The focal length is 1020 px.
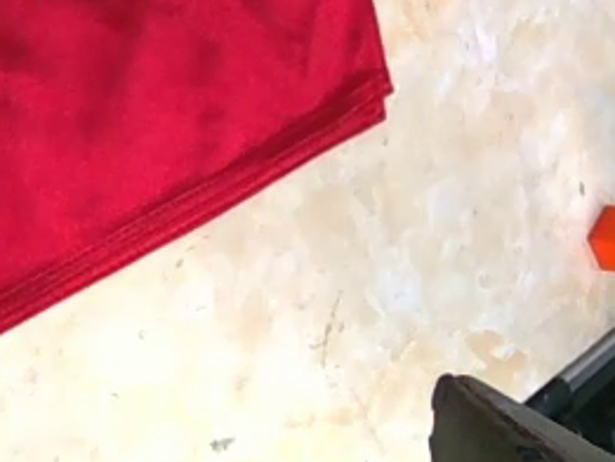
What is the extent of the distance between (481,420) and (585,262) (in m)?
0.447

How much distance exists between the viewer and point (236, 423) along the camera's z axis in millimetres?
384

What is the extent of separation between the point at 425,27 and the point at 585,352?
0.217 m

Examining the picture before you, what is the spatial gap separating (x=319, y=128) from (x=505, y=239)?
14.4 centimetres

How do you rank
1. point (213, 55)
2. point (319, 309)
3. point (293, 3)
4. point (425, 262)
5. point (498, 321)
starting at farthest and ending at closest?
point (498, 321), point (425, 262), point (319, 309), point (293, 3), point (213, 55)

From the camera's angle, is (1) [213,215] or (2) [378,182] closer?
(1) [213,215]

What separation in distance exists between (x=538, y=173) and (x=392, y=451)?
16.0 cm

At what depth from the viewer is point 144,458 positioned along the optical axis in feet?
1.155

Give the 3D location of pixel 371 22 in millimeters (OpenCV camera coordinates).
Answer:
(23, -83, 421)

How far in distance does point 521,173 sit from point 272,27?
180 mm

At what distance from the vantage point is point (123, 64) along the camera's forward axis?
0.332 metres

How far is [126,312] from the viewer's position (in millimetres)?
342

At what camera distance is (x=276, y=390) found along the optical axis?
15.70 inches

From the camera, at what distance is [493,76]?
48.9cm

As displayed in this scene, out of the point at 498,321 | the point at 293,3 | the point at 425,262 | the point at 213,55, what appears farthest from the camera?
the point at 498,321

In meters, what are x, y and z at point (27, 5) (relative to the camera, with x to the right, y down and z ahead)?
(-0.086, -0.069, 0.304)

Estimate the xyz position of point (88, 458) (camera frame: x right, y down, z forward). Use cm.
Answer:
(-7.4, 7.7, 33.4)

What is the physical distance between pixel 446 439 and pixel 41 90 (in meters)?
0.207

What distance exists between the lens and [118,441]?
343 mm

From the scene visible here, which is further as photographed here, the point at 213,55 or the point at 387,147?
the point at 387,147

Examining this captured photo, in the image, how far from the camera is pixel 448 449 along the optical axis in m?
0.145

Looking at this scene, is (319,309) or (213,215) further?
(319,309)

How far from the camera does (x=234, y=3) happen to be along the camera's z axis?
36.7 centimetres
